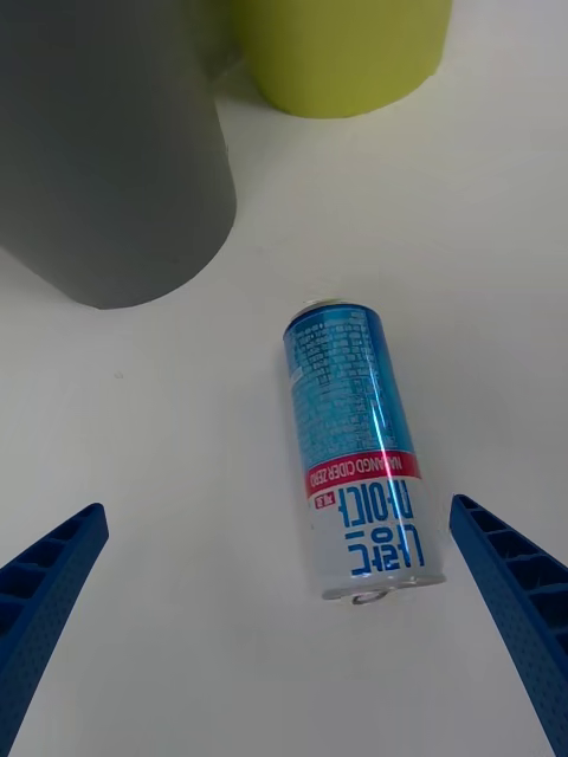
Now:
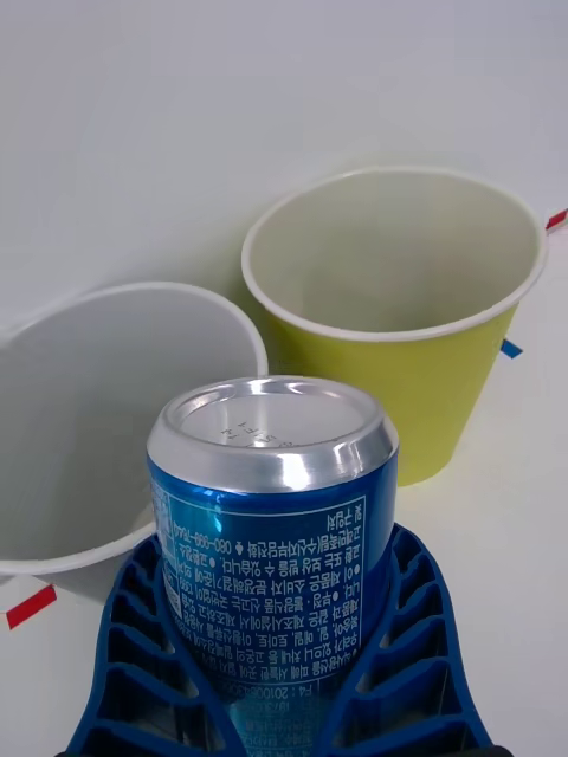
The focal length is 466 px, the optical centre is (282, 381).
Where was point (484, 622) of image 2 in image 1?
[491, 210]
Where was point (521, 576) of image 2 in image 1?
[533, 158]
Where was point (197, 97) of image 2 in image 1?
out of view
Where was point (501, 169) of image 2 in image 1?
out of view
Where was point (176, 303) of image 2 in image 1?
out of view
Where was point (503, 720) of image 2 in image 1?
[521, 289]
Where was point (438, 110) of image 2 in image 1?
out of view
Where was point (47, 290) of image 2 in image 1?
out of view
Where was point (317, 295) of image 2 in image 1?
out of view
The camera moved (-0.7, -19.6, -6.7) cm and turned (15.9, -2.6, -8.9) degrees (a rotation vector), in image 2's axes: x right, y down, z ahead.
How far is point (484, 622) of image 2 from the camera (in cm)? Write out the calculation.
Same point in image 1: (491, 210)
Lens distortion: small
Without the rotation = (491, 210) rotated by (-15.9, 2.6, 8.9) degrees = (519, 378)
Parallax in y = 378 − 622 = -244 px
Pixels from centre = 378 − 381 = -3 px
Depth = (focal length × move down − pixels from centre × move ahead) ÷ parallax = (466 × (-19.6) − (-3) × (-6.7)) ÷ (-244) = (-9133.6 − 20.1) ÷ (-244) = -9153.7 ÷ (-244) = 37.5 cm
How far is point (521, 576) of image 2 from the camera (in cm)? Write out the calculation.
Same point in image 1: (533, 158)
Lens distortion: small
Without the rotation = (533, 158) rotated by (-15.9, 2.6, 8.9) degrees = (561, 337)
Parallax in y = 337 − 576 = -239 px
Pixels from centre = 337 − 381 = -44 px
Depth = (focal length × move down − pixels from centre × move ahead) ÷ parallax = (466 × (-19.6) − (-44) × (-6.7)) ÷ (-239) = (-9133.6 − 294.8) ÷ (-239) = -9428.4 ÷ (-239) = 39.4 cm
